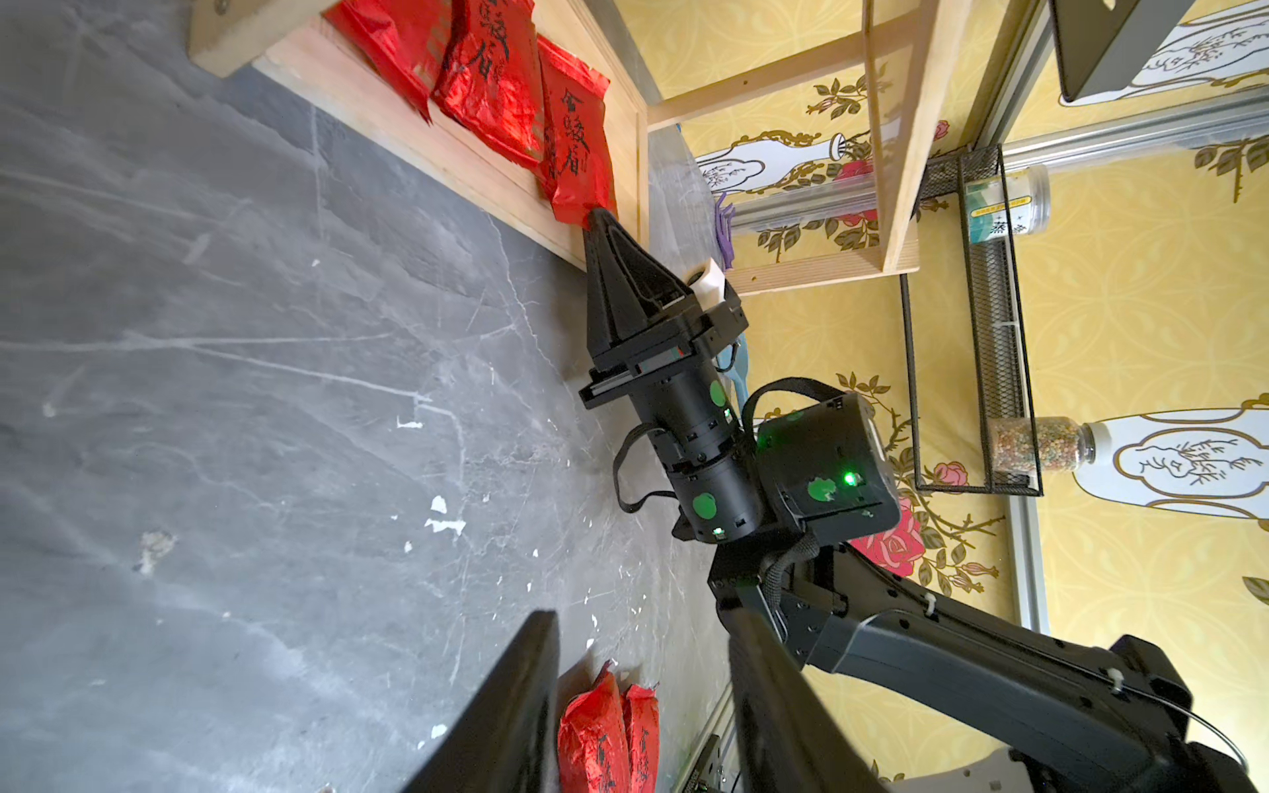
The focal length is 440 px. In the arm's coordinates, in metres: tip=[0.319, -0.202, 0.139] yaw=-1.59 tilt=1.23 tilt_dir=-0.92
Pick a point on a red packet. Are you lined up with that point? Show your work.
Red packet: pixel (398, 31)
Where the gripper would land, going straight down: (275, 572)
Gap right in the picture ≈ -0.001 m
Gap up in the picture ≈ 0.179 m
Picture right, in the arm's axes = (cos(yaw), sin(yaw)) = (cos(-1.59), sin(-1.59)) = (-0.019, -1.000)
Picture up, in the arm's axes = (-sin(yaw), cos(yaw)) = (1.000, -0.019)
Move = gap right * picture right + gap up * picture up = -0.001 * (-0.019, -1.000) + 0.179 * (1.000, -0.019) = (0.179, -0.002) m
Goal = tip + move = (0.319, -0.202) + (0.179, -0.002) = (0.498, -0.204) m
Distance to move = sqrt(0.179^2 + (-0.002)^2) = 0.179 m
Lined up (within 0.02 m)? 0.179 >= 0.02, so no
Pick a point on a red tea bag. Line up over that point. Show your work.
Red tea bag: pixel (486, 94)
Where the gripper would land, going straight down: (275, 572)
Gap right in the picture ≈ 0.039 m
Gap up in the picture ≈ 0.186 m
Picture right, in the arm's axes = (cos(yaw), sin(yaw)) = (cos(-1.59), sin(-1.59)) = (-0.019, -1.000)
Picture up, in the arm's axes = (-sin(yaw), cos(yaw)) = (1.000, -0.019)
Move = gap right * picture right + gap up * picture up = 0.039 * (-0.019, -1.000) + 0.186 * (1.000, -0.019) = (0.185, -0.043) m
Goal = tip + move = (0.319, -0.202) + (0.185, -0.043) = (0.504, -0.245) m
Distance to move = sqrt(0.185^2 + (-0.043)^2) = 0.190 m
Lined up before the move (within 0.02 m)? 0.190 >= 0.02, so no
